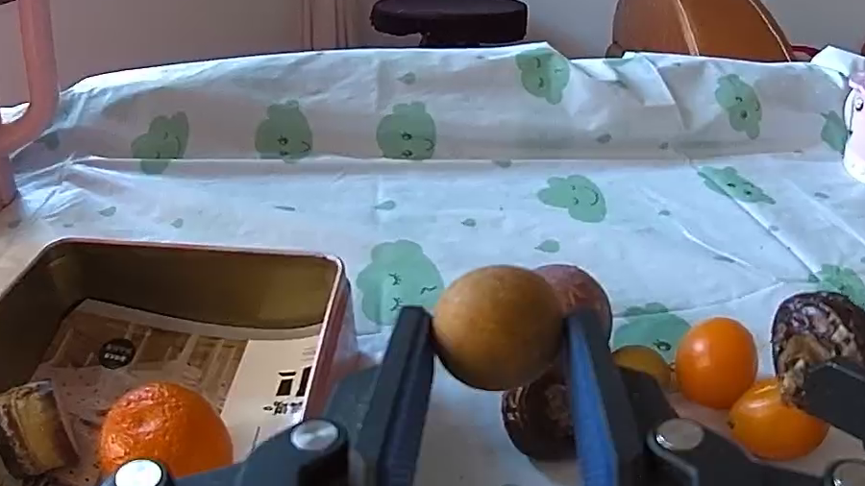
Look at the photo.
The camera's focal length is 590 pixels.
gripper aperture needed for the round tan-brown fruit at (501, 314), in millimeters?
Close to 25 mm.

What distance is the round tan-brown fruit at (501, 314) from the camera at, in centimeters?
About 11 cm.

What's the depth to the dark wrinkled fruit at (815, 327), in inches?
About 5 in.

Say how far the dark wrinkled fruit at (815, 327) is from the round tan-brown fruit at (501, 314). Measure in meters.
About 0.09 m, straight-line.

